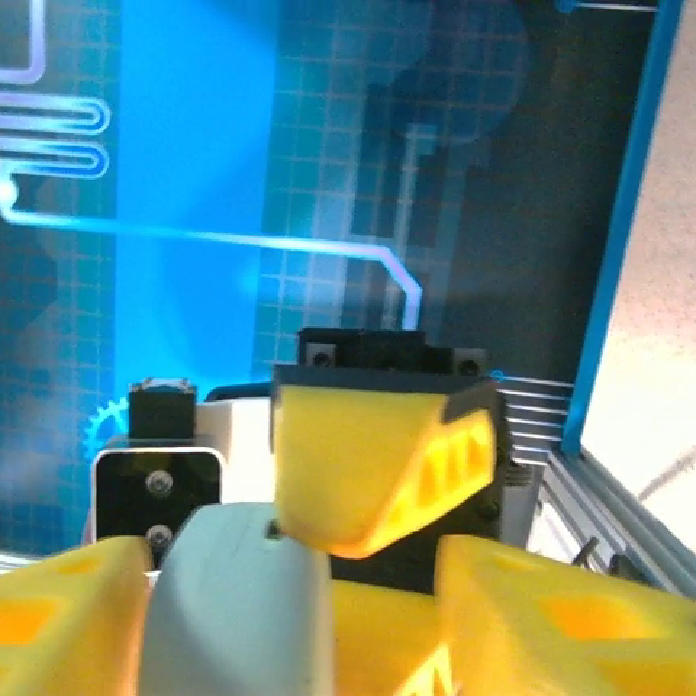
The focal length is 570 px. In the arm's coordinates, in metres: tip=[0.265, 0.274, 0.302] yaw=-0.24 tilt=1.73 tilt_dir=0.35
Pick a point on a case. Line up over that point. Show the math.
Case: pixel (238, 609)
Where the gripper would land: (293, 564)
Gap right in the image ~ -0.009 m
Gap up in the image ~ -0.010 m
Image right, in the arm's axes = (cos(yaw), sin(yaw)) = (cos(-0.24), sin(-0.24)) = (0.971, -0.238)
Image up, in the arm's axes = (-sin(yaw), cos(yaw)) = (0.238, 0.971)
Move = gap right * image right + gap up * image up = -0.009 * (0.971, -0.238) + (-0.010) * (0.238, 0.971) = (-0.011, -0.008) m
Goal = tip + move = (0.265, 0.274) + (-0.011, -0.008) = (0.254, 0.266) m
Length of the move = sqrt((-0.011)**2 + (-0.008)**2) = 0.014 m
Lined up to begin with (within 0.02 m)? 0.014 < 0.02, so yes
